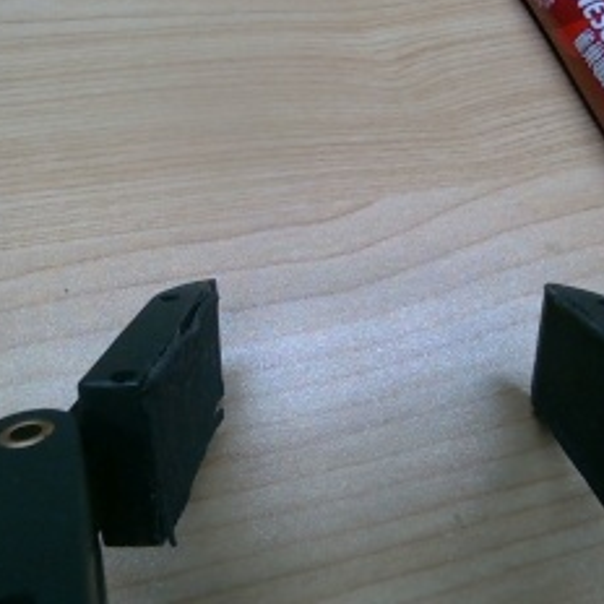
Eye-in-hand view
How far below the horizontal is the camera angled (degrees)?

62°

